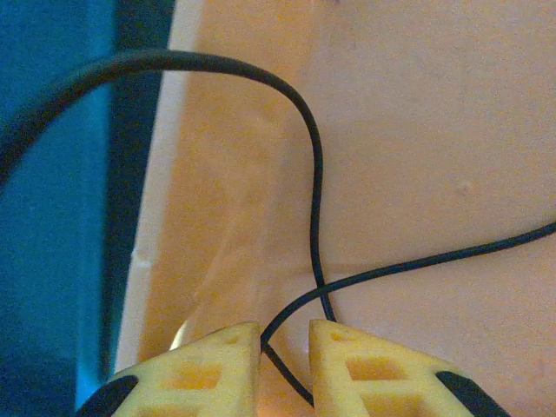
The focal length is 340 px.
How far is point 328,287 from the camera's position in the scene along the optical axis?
0.127 metres

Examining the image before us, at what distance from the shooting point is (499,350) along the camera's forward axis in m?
0.121

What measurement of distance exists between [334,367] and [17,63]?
0.574ft

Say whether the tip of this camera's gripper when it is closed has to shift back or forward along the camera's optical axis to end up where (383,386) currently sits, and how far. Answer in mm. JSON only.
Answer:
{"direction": "back", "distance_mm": 34}

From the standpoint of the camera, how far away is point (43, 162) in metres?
0.145

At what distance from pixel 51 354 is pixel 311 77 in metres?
0.168

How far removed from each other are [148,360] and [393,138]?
0.328ft

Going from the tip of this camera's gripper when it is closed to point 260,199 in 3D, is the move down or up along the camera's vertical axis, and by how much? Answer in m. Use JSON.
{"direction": "up", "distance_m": 0.039}

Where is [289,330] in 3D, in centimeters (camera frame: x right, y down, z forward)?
(0.4, 4.8, 13.2)

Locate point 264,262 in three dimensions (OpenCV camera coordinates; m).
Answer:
(-0.006, 0.021, 0.129)

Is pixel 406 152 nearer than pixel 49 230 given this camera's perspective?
Yes

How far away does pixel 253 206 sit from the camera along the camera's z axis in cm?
12.2

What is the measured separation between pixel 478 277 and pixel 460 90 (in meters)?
0.065

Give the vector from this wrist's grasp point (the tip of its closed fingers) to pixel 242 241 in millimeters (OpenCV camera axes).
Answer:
(-15, -23, 29)

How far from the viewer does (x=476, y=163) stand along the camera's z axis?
0.115 m

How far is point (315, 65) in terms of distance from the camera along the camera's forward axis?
12.0 cm

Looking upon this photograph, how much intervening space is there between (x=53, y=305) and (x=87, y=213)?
0.158 feet

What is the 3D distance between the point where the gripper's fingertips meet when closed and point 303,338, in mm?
43

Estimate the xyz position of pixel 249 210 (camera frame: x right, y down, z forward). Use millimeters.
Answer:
(-11, 1, 122)

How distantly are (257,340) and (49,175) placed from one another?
0.400ft

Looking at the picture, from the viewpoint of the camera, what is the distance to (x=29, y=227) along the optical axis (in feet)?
0.493

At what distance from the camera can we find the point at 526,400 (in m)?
0.121

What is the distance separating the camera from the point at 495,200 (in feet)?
0.379

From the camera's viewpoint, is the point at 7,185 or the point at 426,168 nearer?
the point at 426,168
